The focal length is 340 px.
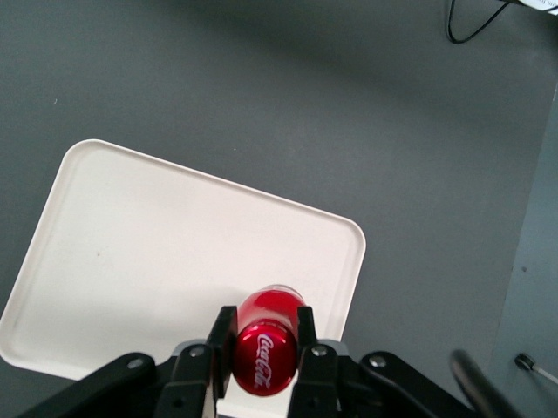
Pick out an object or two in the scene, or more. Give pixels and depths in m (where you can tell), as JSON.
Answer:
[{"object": "coke bottle", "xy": [264, 349], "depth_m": 0.133}, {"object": "black cable", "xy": [481, 28]}, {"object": "tray", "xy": [174, 261], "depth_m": 0.397}]

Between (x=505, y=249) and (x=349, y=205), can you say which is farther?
(x=505, y=249)

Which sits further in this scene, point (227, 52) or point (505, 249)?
point (505, 249)

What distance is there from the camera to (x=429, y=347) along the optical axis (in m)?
0.44

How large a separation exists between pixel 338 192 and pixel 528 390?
148.9cm

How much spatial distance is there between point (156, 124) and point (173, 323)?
0.24 m

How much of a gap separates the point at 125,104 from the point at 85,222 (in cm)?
14.8

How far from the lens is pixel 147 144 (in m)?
0.41

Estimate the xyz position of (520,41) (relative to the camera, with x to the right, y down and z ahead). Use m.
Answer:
(0.360, -0.255, 0.503)

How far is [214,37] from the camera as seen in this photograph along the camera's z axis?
1.410ft

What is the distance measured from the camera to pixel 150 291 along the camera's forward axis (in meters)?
0.39

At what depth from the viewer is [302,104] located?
0.44 metres

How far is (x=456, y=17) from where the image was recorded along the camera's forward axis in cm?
48.9

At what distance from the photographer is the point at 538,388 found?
1347mm

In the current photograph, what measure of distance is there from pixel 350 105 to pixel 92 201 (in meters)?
0.34

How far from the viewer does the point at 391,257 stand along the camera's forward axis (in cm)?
44.1

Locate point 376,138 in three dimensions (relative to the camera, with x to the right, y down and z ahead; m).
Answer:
(0.125, -0.096, 0.452)
